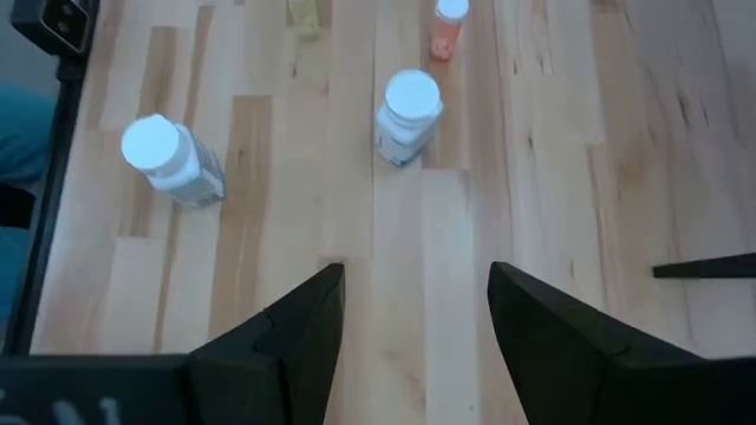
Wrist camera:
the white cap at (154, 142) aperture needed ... 42 millimetres
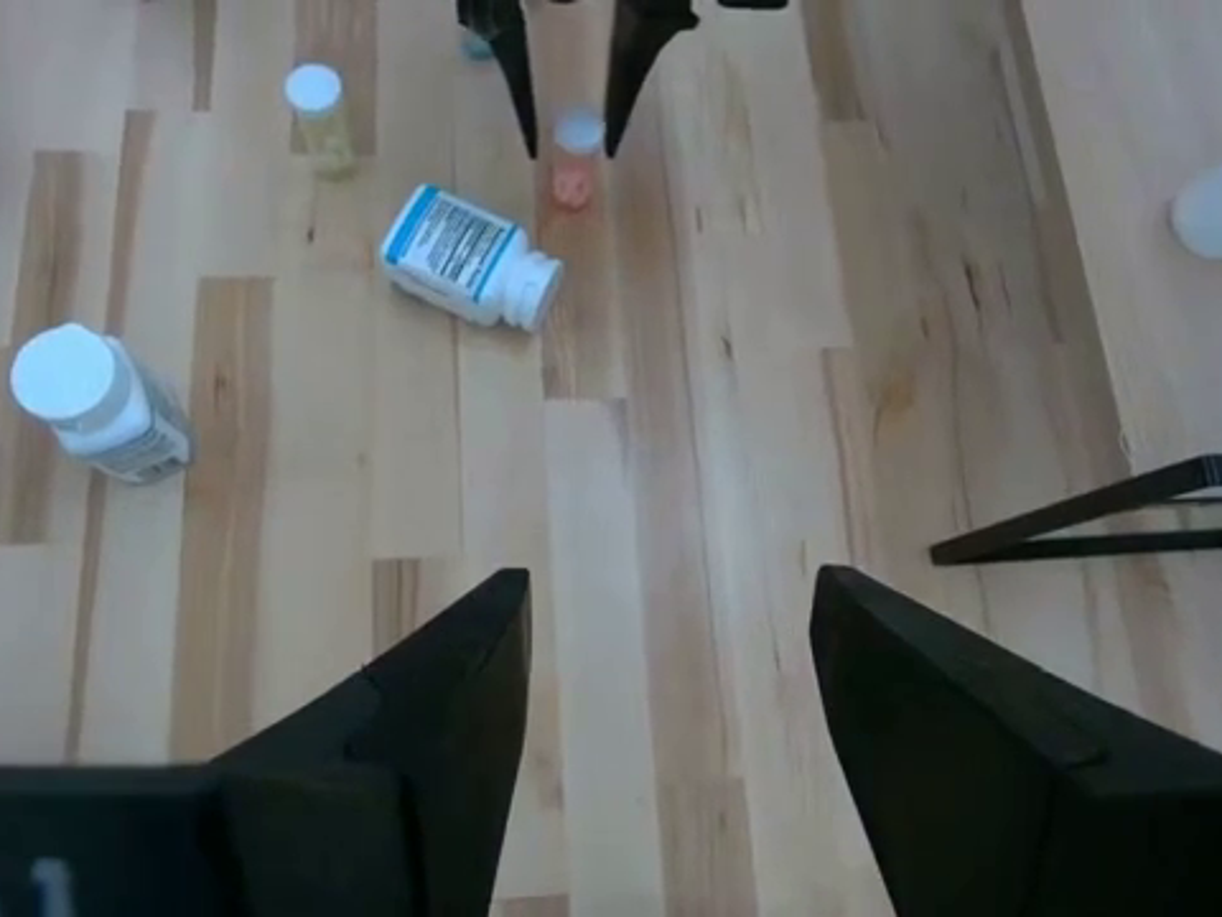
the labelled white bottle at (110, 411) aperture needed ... 45 millimetres
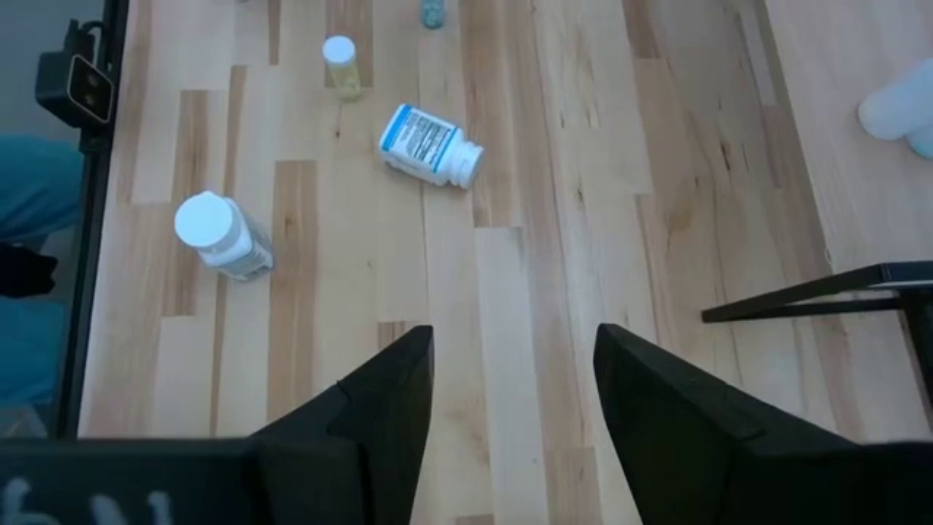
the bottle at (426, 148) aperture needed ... 53 millimetres
